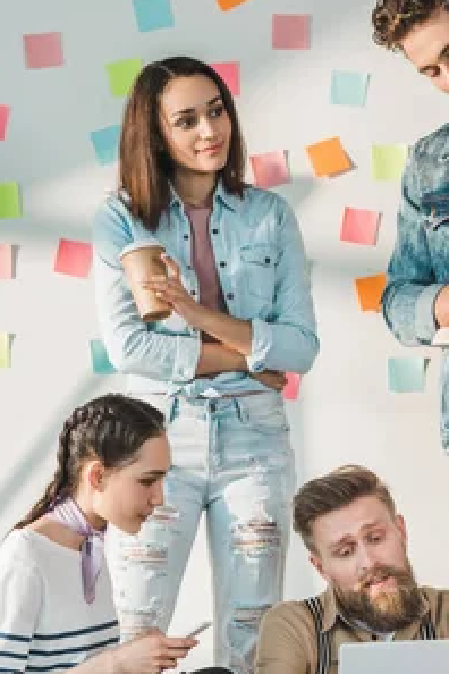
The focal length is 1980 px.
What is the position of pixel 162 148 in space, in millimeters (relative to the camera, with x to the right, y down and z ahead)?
(-120, -364, 3860)

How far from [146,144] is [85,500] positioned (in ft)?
2.58

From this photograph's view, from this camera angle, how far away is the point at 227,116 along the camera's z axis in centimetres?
382

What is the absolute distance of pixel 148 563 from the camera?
3.79 m

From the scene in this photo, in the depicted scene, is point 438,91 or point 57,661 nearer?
point 57,661

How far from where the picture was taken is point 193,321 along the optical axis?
369 cm

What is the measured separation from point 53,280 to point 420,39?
960mm

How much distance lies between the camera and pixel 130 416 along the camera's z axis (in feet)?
11.2

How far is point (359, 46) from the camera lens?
13.3 ft

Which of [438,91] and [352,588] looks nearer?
[352,588]

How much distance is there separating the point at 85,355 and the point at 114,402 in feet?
2.09

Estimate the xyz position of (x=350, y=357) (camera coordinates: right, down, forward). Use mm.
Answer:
(257, 42, 4041)

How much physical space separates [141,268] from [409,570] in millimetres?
748

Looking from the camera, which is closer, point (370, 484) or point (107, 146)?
point (370, 484)

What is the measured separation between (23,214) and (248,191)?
1.62 feet

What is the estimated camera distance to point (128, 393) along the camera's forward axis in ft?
12.9

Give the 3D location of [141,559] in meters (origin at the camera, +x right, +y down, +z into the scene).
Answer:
(-0.16, 0.42, 3.79)

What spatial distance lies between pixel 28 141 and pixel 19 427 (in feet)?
1.92

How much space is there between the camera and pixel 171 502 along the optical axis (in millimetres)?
3786

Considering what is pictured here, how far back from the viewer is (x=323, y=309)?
4054 mm

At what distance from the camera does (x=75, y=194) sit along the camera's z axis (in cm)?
409
